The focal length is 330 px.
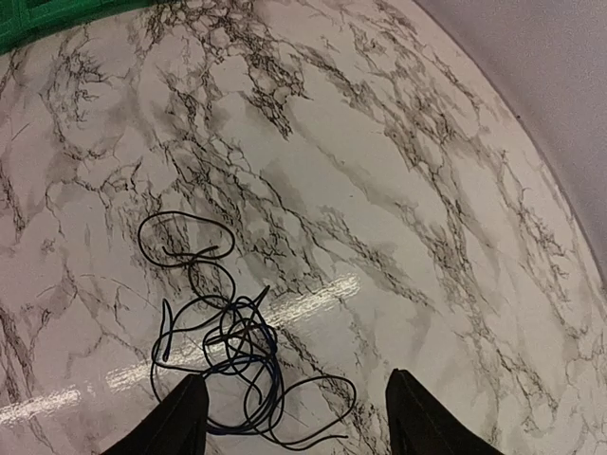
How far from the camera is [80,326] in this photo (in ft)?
0.69

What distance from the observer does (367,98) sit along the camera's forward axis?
0.32 m

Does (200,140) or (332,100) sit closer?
(200,140)

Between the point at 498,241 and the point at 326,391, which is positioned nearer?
the point at 326,391

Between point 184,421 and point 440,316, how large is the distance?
0.24 metres

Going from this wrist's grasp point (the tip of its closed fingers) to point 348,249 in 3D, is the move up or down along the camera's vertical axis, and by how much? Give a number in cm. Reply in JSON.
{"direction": "up", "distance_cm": 3.2}

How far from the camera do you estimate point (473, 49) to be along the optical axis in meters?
0.40

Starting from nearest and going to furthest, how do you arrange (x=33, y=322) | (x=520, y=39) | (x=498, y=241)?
(x=33, y=322) → (x=498, y=241) → (x=520, y=39)

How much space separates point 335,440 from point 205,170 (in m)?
0.24

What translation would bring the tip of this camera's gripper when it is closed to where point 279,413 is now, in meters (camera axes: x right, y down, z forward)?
(-0.013, 0.086, 0.119)

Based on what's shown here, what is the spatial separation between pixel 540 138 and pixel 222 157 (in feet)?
1.37

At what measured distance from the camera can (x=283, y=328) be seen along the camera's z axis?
0.23 m

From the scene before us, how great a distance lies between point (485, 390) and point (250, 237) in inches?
9.81

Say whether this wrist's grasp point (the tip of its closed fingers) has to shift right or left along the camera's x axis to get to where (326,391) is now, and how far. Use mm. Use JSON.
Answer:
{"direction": "right", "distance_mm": 22}

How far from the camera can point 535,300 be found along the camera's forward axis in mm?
272

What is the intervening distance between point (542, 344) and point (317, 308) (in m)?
0.25

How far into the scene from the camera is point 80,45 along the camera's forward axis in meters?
0.31

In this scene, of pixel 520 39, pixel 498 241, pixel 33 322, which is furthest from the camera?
pixel 520 39

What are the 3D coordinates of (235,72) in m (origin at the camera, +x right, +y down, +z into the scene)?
(-0.063, -0.159, 0.313)

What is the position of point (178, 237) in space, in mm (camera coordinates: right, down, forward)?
(-92, 10, 247)

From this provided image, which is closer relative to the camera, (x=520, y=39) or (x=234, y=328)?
(x=234, y=328)

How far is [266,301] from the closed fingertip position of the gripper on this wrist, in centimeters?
14.8

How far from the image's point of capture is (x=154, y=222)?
0.25 meters

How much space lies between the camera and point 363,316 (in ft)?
0.81

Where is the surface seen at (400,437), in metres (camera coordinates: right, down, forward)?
(0.032, 0.065, 0.082)

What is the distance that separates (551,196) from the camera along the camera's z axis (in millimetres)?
325

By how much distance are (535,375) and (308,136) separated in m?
0.33
